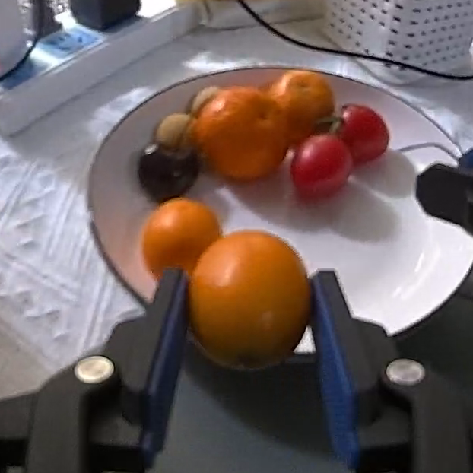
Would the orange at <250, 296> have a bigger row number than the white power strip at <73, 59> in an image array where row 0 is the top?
yes
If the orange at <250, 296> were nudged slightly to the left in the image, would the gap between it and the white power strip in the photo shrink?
yes
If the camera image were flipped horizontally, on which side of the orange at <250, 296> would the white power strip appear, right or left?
right
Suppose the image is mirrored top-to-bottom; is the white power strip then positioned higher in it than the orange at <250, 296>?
no
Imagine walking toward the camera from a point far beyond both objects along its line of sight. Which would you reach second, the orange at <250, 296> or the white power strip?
the orange
